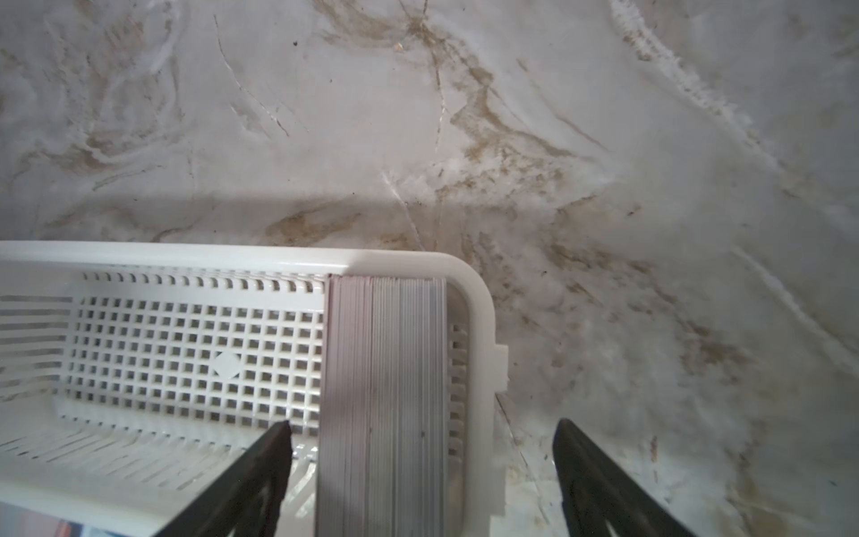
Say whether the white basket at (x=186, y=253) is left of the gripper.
Yes.
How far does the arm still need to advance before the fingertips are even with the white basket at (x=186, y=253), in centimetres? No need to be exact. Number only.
6
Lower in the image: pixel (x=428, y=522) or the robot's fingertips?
Pixel (x=428, y=522).
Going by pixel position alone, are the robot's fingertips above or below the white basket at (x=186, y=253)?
Below.
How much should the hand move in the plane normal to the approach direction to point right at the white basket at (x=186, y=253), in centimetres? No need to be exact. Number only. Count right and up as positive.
-10, 4
